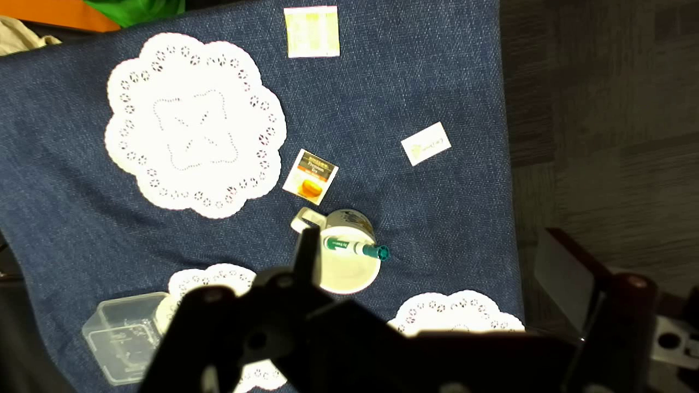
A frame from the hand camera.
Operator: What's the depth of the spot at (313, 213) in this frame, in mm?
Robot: About 586 millimetres
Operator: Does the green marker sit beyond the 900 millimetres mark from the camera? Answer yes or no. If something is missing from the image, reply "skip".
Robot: No
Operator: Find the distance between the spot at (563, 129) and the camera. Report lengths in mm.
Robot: About 1341 millimetres
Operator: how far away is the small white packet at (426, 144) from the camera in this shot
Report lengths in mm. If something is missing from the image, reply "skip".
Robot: About 547 millimetres
